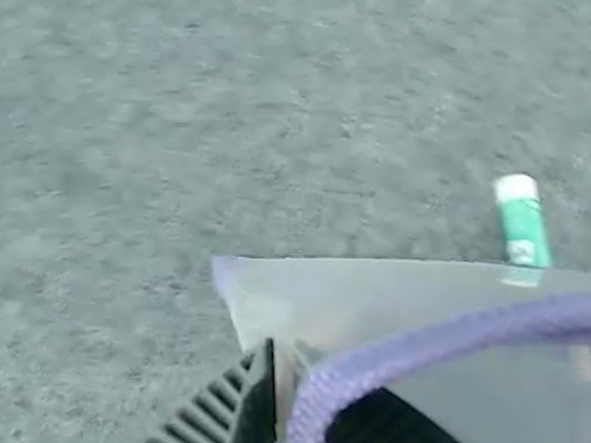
Report the depth value at the surface at column 98, row 55.
Answer:
approx. 13.7 in
Say which is more distant from the camera: the surface at column 562, row 158 or the surface at column 482, row 335.
Answer:
the surface at column 562, row 158
please estimate depth for the surface at column 581, row 80
Answer:
approx. 15.2 in
please estimate depth for the surface at column 3, row 332
Answer:
approx. 11.2 in
Looking at this photo, what's the depth of the surface at column 148, row 79?
Answer:
approx. 13.6 in
The surface at column 232, row 235 is how far from the camera?
Answer:
approx. 12.4 in
